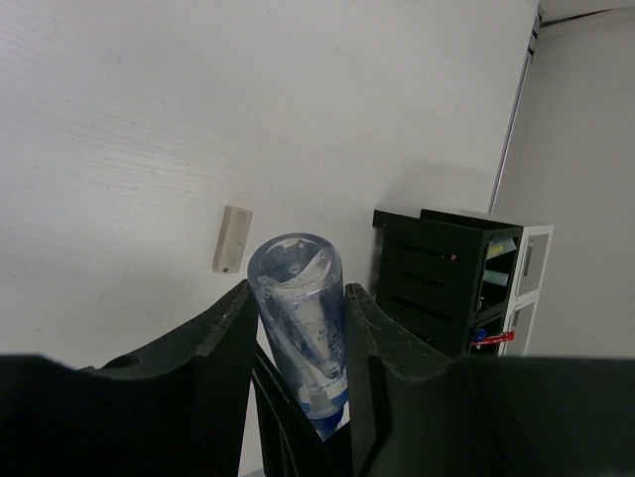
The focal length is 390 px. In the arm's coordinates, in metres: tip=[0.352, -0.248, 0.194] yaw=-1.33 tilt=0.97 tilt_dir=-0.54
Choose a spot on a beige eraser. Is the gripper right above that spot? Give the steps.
Beige eraser: pixel (236, 219)
Where the gripper would land: (299, 288)
Offset right in the picture: about 0.079 m (measured parallel to the ground, though from here the point appears left of the landing spot)
Offset up in the picture: about -0.005 m (measured parallel to the ground, though from here the point appears above the landing spot)
Picture right, in the arm's axes = (cos(yaw), sin(yaw)) = (cos(-1.33), sin(-1.33)) = (0.238, -0.971)
Picture up, in the arm's axes = (-sin(yaw), cos(yaw)) = (0.971, 0.238)
Move = offset right * picture right + offset up * picture up = 0.079 * (0.238, -0.971) + (-0.005) * (0.971, 0.238) = (0.014, -0.078) m
Goal = tip + move = (0.352, -0.248) + (0.014, -0.078) = (0.366, -0.326) m
Length of the move = sqrt(0.014^2 + (-0.078)^2) = 0.079 m
Lined up (within 0.02 m)? 0.079 >= 0.02, so no
